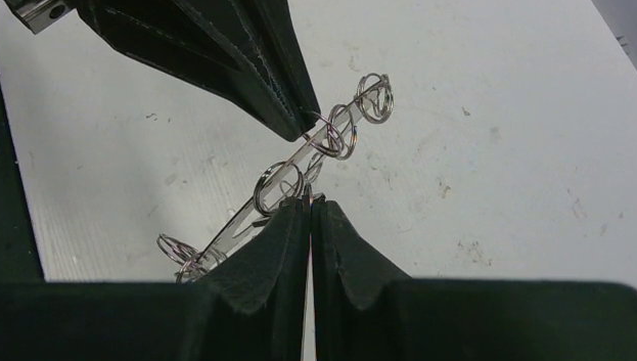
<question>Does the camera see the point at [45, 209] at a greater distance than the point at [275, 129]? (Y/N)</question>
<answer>Y</answer>
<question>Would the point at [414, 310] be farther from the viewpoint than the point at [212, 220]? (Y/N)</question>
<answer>N</answer>
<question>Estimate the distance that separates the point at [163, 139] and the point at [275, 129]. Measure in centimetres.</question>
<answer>25.3</answer>
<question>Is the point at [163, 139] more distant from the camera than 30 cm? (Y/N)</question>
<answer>Y</answer>
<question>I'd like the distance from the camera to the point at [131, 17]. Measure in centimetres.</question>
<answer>13.5</answer>
